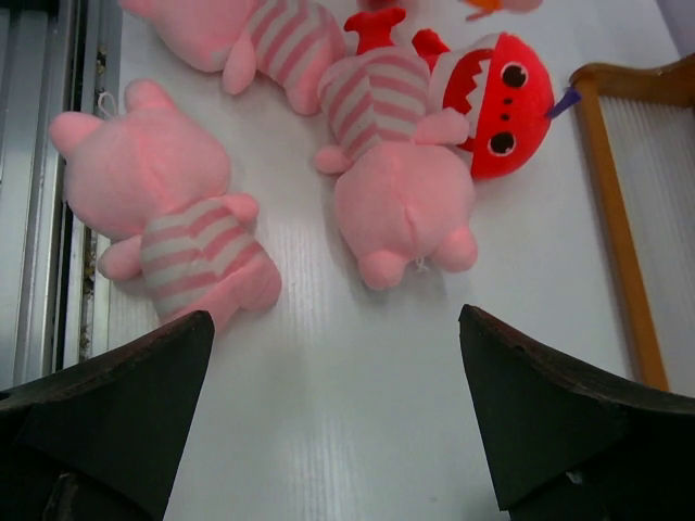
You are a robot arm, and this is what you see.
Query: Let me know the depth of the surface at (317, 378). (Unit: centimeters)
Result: Roughly 34.7 cm.
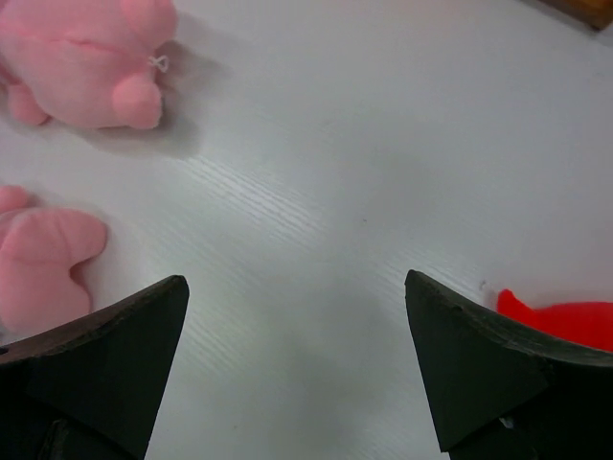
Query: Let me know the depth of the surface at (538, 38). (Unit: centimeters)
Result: Roughly 27.8 cm.
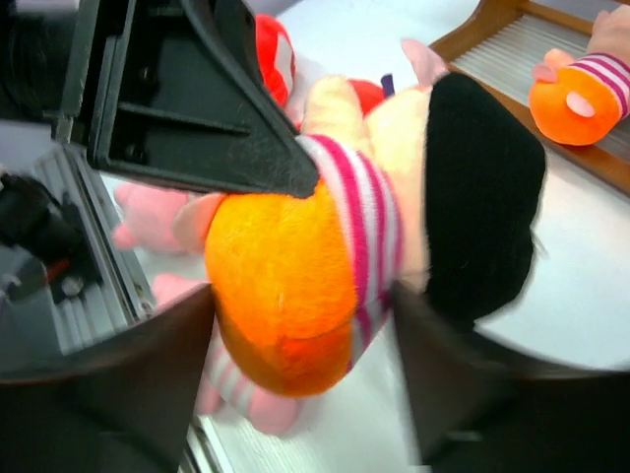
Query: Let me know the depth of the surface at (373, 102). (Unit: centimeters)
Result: Roughly 43.5 cm.
